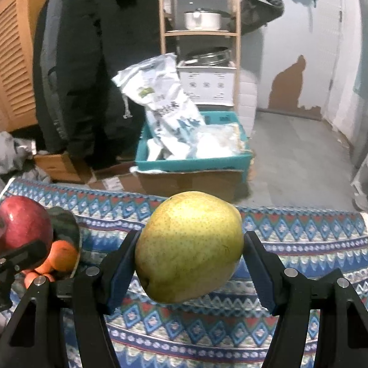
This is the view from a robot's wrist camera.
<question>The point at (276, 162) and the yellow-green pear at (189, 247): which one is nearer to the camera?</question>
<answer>The yellow-green pear at (189, 247).</answer>
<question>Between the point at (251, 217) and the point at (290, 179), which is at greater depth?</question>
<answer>The point at (290, 179).</answer>
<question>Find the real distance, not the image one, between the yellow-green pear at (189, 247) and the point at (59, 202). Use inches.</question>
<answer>19.4 inches.</answer>
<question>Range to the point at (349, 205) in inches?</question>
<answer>30.6 inches.</answer>
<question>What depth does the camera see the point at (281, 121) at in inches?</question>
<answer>54.6 inches.</answer>
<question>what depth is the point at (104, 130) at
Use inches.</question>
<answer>27.6 inches.</answer>
